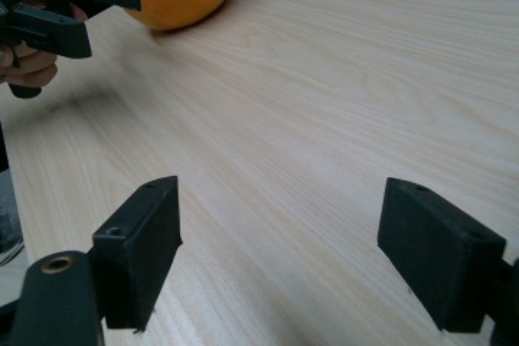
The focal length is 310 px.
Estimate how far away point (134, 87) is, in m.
0.30
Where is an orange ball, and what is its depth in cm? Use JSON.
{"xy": [167, 15], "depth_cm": 33.2}
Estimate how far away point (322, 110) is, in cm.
20.9
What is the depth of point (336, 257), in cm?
14.4
